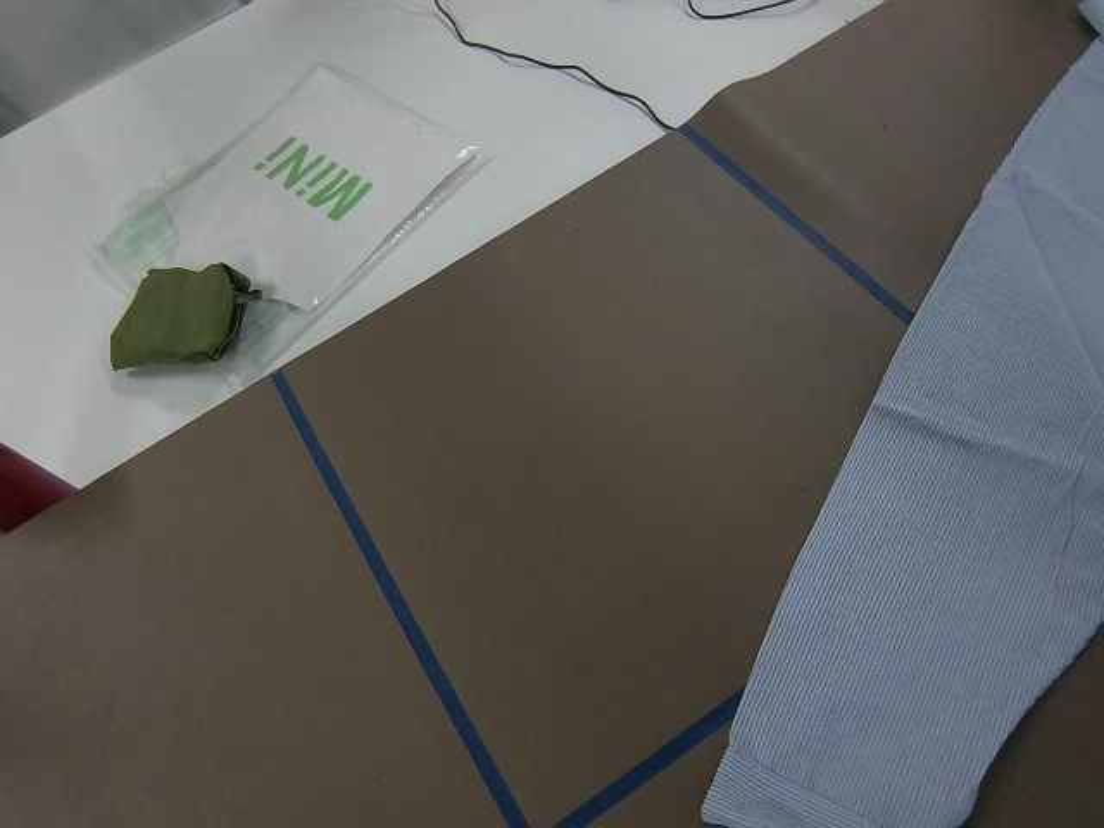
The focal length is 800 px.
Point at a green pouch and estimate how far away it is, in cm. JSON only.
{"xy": [181, 318], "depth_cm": 79.0}
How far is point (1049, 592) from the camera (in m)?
0.463
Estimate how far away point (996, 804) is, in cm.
41.9
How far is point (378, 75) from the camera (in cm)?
96.9
